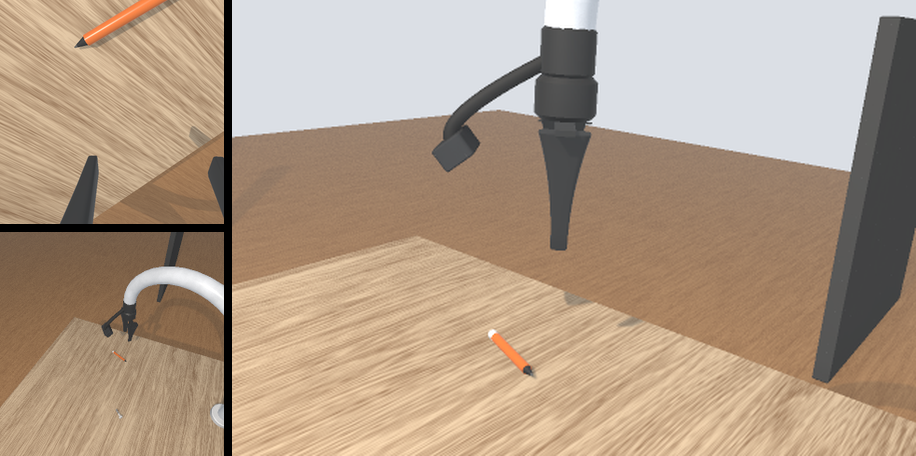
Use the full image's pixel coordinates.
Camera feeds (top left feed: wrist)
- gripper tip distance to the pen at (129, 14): 12.3 cm
